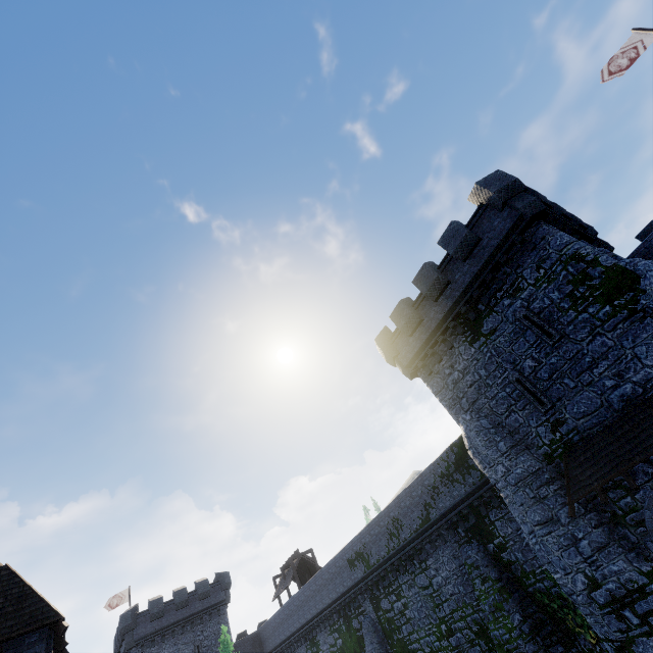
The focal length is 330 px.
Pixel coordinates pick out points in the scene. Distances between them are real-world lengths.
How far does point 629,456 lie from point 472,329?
296 inches

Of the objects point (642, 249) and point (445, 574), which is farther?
point (445, 574)

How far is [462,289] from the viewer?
1648cm

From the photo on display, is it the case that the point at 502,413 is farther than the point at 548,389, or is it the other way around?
the point at 502,413

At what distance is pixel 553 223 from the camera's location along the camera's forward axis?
47.5ft

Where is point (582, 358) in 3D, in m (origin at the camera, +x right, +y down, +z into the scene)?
(10.02, 1.26, 12.80)

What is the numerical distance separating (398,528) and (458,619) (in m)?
5.67

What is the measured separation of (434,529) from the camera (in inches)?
825

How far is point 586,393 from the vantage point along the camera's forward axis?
1266 centimetres

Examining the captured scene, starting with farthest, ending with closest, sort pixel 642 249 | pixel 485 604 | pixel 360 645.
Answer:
1. pixel 360 645
2. pixel 485 604
3. pixel 642 249

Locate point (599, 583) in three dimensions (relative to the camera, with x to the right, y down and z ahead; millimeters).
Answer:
(9411, 8848, 11258)

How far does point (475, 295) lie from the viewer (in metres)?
16.1

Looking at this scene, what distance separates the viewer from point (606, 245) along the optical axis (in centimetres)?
1928

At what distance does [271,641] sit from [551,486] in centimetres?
4172

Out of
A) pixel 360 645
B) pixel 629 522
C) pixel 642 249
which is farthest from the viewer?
pixel 360 645

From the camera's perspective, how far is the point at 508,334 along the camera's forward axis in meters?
15.1

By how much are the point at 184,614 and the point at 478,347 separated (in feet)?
147

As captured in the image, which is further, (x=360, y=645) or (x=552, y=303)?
(x=360, y=645)

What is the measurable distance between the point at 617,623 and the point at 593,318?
1031 cm

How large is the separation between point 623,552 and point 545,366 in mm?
6723

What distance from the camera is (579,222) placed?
18.8 m

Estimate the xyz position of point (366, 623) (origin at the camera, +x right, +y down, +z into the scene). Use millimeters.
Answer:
(3148, 23229, 25500)

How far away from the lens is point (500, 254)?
1513cm
